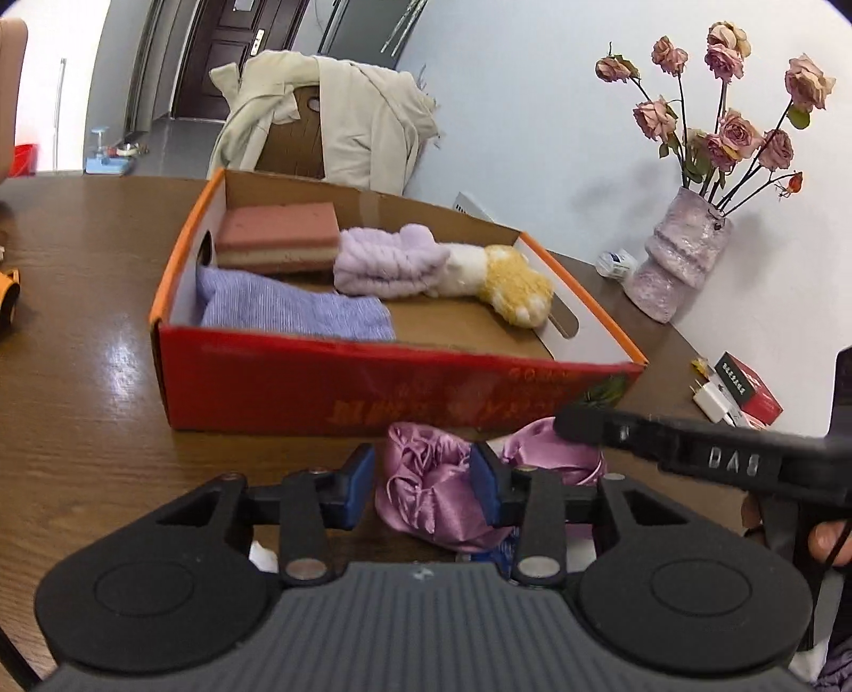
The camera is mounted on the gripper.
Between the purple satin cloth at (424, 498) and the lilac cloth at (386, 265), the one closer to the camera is the purple satin cloth.
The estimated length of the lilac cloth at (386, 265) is 3.7 in.
